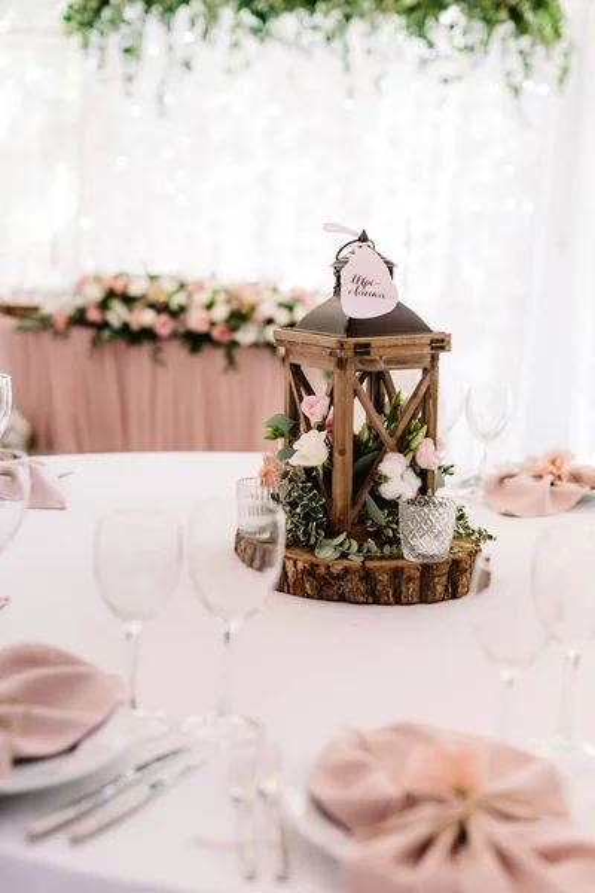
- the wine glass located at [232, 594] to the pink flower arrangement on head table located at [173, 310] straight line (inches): 126.3
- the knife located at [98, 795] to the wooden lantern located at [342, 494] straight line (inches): 24.8
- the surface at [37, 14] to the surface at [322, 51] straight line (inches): 38.0
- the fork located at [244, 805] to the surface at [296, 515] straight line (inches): 23.9
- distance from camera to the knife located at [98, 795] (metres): 1.351
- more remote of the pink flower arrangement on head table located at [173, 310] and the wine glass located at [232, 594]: pink flower arrangement on head table
